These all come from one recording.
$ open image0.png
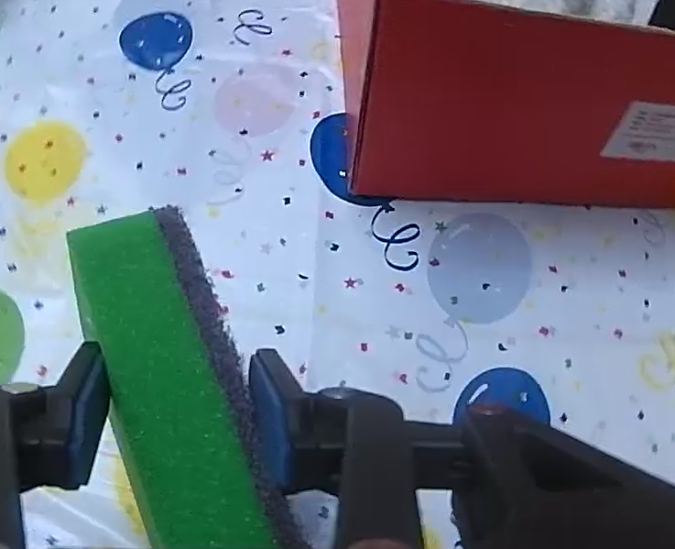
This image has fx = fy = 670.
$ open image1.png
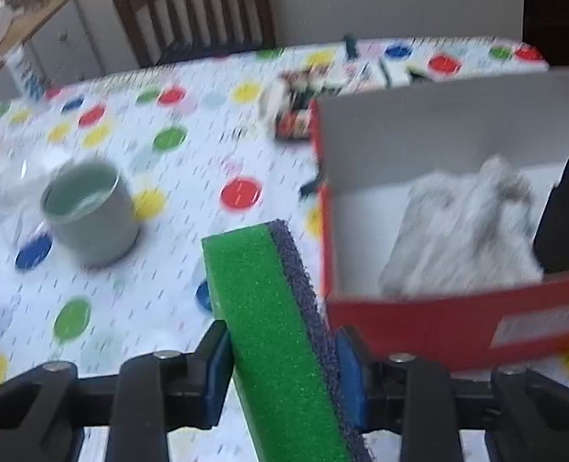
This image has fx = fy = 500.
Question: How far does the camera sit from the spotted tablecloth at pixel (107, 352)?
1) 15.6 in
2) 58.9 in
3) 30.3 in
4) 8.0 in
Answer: 1

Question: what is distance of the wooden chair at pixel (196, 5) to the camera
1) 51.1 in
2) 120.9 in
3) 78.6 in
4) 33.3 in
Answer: 1

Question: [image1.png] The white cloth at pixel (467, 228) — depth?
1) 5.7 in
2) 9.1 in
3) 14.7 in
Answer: 3

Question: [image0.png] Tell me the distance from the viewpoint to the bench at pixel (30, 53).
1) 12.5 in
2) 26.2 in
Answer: 1

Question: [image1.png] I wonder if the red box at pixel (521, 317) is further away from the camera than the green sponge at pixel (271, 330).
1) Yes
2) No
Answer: 1

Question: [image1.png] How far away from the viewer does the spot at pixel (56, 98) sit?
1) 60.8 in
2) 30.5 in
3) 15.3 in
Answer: 2

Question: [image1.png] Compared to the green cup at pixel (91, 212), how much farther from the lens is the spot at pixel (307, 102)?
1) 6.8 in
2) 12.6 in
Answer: 1

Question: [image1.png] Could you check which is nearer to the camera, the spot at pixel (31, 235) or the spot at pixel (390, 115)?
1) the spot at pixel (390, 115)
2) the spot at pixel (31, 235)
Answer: 1

